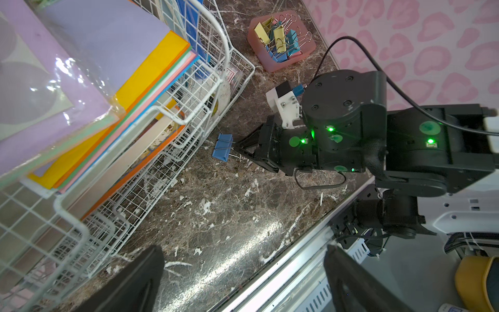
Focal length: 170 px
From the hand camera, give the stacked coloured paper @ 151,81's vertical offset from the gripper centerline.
Up 7.4cm.
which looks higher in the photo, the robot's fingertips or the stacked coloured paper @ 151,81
The stacked coloured paper @ 151,81.
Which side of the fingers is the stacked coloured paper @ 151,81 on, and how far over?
Left 7.7cm.
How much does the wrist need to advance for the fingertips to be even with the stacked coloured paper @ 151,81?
9.3cm.
